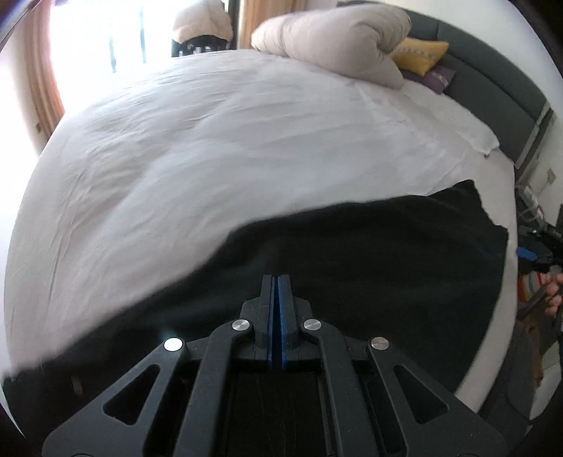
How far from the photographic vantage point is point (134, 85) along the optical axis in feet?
1.869

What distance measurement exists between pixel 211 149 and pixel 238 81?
0.417 m

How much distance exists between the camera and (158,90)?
0.504 m

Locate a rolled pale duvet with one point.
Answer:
(334, 39)

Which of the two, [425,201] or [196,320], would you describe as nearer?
[196,320]

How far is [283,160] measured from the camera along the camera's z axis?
31.9cm

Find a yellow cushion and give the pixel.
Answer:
(420, 54)

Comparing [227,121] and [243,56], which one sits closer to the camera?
[227,121]

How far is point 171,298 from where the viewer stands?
163 mm

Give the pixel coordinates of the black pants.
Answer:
(369, 267)

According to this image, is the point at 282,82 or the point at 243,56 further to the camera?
the point at 243,56

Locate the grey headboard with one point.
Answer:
(492, 70)

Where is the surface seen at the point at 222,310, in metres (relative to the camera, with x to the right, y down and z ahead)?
(-0.042, 0.062, 0.156)

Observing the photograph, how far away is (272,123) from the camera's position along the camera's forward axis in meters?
0.392

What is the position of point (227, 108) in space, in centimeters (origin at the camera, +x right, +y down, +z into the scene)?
(-11.1, -27.0, 42.4)

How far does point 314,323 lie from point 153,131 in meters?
0.429

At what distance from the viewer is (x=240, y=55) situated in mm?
951

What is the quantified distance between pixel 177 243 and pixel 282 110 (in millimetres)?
377

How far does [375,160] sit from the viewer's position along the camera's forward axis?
0.363 meters

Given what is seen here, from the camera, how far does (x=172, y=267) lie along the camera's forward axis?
196 mm

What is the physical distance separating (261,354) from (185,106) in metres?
0.528
